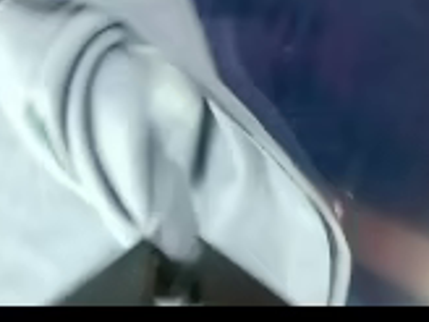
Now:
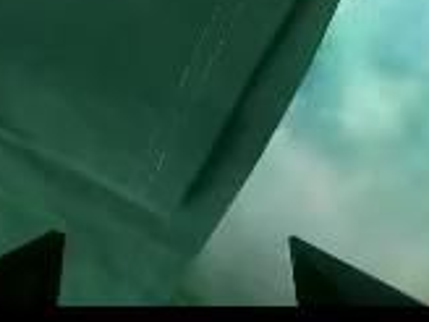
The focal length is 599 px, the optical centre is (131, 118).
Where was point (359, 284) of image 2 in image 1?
on the gripper
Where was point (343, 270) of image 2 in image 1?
on the gripper
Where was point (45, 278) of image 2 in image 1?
on the gripper
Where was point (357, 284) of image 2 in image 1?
on the gripper
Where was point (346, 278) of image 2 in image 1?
on the gripper
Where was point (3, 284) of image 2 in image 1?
on the gripper
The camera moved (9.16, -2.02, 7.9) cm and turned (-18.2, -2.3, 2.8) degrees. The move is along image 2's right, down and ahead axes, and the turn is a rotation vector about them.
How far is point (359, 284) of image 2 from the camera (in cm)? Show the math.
Same point in image 1: it moves with the camera, so can't triangulate
Depth by eye: about 14.9 cm
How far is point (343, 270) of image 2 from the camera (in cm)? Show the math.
Same point in image 1: it moves with the camera, so can't triangulate
Depth by eye: about 15.9 cm
